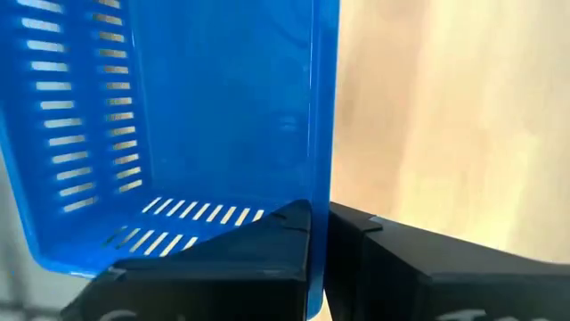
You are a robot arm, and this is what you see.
Need depth of point (449, 117) from the camera.
21.7cm.

Quick one: point (85, 164) nearer the lens than point (342, 173)? Return a boolean.
True

In terms of distance to the camera, which is greater: point (440, 61) or point (14, 168)?
Point (440, 61).

What's the depth of point (414, 126) in this frame?
22.2cm.

